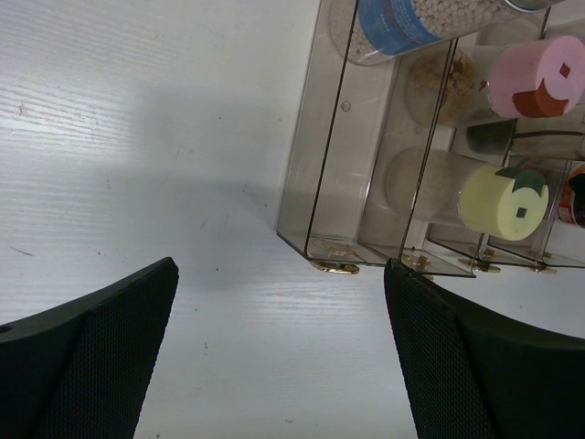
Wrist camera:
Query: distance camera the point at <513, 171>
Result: 23.0cm
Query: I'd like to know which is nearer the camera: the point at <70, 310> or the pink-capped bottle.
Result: the point at <70, 310>
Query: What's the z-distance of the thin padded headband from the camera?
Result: not in the image
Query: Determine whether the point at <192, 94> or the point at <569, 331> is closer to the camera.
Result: the point at <192, 94>
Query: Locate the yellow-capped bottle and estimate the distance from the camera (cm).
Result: <503, 201>, 22.4cm
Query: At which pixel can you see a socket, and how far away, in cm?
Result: not in this picture
